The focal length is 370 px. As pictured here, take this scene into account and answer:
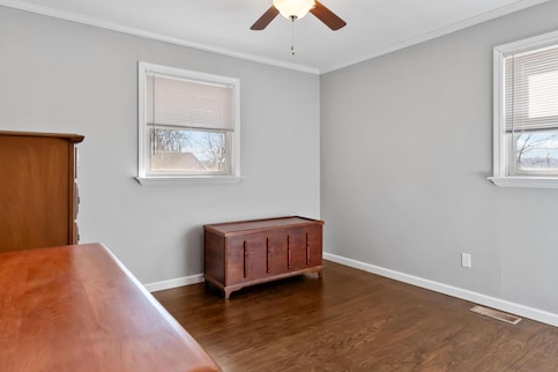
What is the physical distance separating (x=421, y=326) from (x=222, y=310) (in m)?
1.60

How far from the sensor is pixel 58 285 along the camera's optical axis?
104cm

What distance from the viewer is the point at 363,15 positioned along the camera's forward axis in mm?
3097

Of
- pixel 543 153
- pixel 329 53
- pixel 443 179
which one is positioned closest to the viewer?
pixel 543 153

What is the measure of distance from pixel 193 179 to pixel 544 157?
307 centimetres

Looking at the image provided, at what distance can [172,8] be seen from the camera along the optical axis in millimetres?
3000

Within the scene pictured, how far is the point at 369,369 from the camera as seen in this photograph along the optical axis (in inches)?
84.9

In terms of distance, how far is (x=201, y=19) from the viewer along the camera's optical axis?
10.4ft

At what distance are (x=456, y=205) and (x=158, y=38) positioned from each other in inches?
126

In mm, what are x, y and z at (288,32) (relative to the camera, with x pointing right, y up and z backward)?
(91, 1436, -3457)

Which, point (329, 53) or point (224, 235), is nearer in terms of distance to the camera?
point (224, 235)

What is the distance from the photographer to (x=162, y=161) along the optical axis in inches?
144

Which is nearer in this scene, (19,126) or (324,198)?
(19,126)

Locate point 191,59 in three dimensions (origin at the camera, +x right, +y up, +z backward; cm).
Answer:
(-88, 127, -374)

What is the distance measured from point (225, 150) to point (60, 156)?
232cm

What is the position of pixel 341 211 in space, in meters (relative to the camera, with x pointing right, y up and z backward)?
(0.77, -0.32, -4.47)

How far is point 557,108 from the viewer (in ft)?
8.86

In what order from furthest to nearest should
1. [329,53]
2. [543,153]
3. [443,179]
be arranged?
[329,53] → [443,179] → [543,153]

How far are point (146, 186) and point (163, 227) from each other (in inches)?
16.9

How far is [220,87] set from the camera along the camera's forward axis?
13.0 feet

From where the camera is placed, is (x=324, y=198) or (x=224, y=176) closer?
(x=224, y=176)

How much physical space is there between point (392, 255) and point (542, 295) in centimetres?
138

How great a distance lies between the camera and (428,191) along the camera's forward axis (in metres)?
3.54
